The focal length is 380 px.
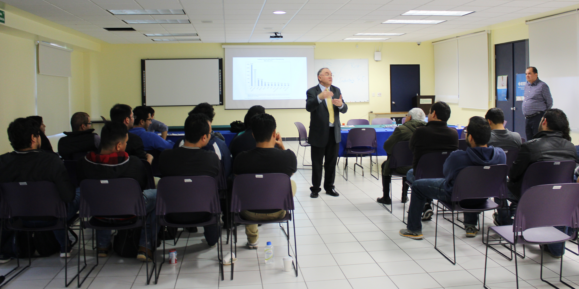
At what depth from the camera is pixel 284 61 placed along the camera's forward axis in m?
10.4

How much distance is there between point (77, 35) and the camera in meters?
8.62

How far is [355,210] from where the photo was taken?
4.29 m

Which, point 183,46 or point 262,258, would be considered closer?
point 262,258

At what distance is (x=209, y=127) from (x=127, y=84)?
8385 millimetres

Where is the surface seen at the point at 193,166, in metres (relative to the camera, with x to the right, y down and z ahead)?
(-0.70, 0.16, 2.76)

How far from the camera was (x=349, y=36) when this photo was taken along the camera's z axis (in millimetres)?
9555

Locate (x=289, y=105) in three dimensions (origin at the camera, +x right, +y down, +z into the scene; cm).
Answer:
(0, -109, 1063)

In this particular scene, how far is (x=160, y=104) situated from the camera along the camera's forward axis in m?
10.3

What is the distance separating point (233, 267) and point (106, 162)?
120 centimetres

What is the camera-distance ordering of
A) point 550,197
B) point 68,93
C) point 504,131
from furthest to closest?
point 68,93
point 504,131
point 550,197

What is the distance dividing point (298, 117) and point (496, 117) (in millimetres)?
7409

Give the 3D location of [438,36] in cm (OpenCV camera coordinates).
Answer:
(384, -279, 980)

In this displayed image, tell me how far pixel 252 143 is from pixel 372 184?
8.73 feet

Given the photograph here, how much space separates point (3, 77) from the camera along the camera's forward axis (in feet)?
21.7

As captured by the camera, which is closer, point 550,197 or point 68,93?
point 550,197

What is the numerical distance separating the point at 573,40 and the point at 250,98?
23.6 ft

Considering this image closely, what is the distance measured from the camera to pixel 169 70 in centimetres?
1024

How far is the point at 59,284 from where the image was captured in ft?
8.57

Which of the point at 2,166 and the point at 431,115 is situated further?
the point at 431,115

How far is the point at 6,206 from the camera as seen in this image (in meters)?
2.61

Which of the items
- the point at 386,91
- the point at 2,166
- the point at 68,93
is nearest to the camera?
the point at 2,166

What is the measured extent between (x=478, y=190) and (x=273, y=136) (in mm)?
1570
